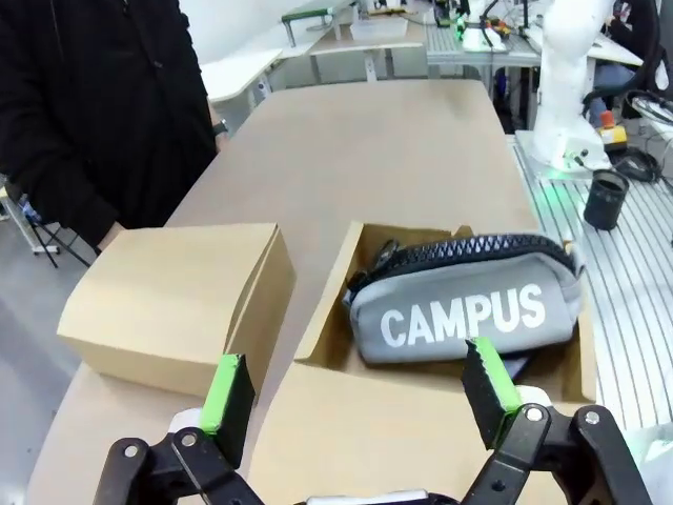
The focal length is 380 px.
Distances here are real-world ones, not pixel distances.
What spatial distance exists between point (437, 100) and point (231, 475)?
0.883 m

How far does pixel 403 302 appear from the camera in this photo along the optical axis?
0.336 meters

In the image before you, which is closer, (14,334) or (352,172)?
(352,172)

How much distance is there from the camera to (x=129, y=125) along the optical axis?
56.5 centimetres

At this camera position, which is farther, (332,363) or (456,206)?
(456,206)

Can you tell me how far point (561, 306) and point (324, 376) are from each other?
0.676 feet

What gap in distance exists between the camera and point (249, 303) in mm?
354

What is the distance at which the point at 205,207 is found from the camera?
0.631 m

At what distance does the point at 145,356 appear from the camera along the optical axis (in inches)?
12.47

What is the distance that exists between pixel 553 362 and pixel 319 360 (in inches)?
8.82

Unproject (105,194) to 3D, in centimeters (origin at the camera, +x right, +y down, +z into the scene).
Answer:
(-41.0, -11.4, 58.7)

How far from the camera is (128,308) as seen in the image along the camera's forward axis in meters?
0.353

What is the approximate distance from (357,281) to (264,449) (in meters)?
0.172

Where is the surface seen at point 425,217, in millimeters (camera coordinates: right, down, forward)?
(126, -58, 529)

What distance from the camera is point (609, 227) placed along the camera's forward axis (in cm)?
63.4

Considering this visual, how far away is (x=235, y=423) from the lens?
4.41 inches

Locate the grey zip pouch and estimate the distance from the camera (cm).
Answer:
[463,306], 32.4 cm
